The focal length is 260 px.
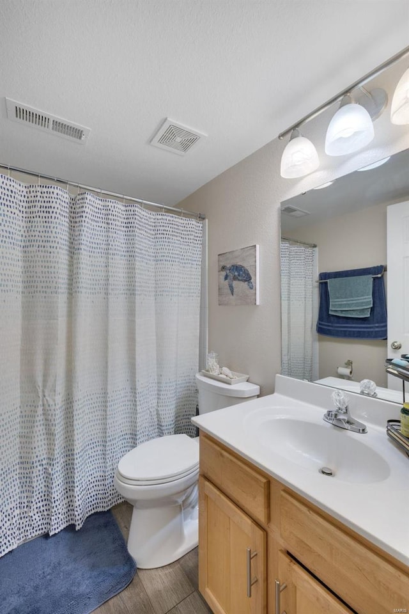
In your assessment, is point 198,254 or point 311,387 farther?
point 198,254

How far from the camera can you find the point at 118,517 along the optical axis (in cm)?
158

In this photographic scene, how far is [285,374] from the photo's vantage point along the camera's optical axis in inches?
54.6

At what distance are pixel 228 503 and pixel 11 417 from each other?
1.17 meters

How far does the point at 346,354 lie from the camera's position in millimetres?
1147

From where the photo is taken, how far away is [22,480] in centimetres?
140

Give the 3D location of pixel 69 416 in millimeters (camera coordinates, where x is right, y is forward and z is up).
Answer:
(-781, 1507, -630)

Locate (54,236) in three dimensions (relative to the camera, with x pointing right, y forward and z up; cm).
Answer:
(-83, 143, 38)

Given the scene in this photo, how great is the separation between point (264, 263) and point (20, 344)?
1.41 m

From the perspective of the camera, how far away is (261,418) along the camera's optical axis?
43.0 inches

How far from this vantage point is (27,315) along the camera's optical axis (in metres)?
1.41

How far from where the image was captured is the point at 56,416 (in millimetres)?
1431

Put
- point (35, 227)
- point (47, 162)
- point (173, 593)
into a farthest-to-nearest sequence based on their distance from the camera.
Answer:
point (47, 162) > point (35, 227) > point (173, 593)

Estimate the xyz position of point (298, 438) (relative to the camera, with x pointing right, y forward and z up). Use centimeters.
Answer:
(38, 105, -53)

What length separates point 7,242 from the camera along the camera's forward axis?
1.33 m

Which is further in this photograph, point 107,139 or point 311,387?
point 107,139

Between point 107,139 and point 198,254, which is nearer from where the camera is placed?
point 107,139

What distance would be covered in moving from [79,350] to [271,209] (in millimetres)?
1371

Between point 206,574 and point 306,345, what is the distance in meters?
1.04

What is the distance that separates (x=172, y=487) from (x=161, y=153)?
1.82 m

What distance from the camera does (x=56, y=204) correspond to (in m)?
1.43

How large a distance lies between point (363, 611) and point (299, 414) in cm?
60

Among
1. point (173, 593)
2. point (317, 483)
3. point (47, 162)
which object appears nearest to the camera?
point (317, 483)
